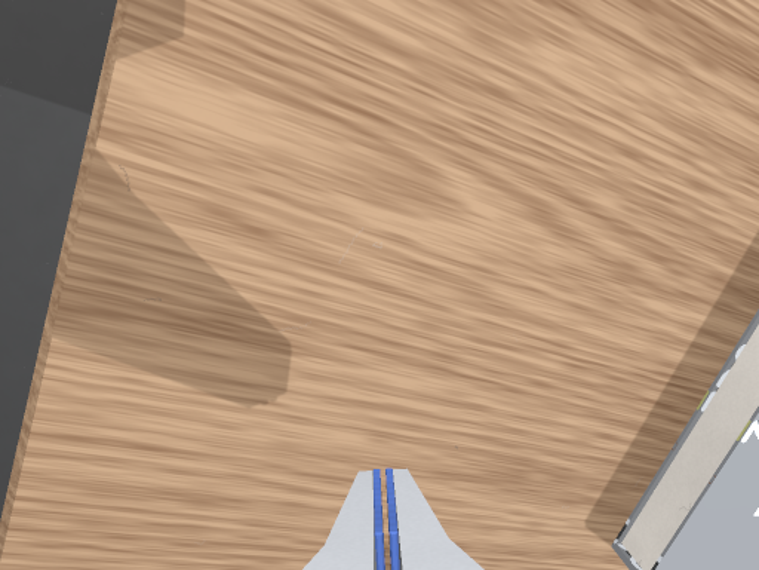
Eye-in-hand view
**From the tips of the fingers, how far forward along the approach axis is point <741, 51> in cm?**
2.8

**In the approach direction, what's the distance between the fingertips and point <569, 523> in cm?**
4.5

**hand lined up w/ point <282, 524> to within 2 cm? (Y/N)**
N.

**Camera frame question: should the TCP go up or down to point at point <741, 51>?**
up

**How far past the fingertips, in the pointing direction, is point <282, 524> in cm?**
2.1

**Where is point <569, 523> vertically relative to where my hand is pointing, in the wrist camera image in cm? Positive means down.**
+3.9

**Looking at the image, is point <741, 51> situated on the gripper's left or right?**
right

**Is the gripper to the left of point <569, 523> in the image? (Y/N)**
Y.

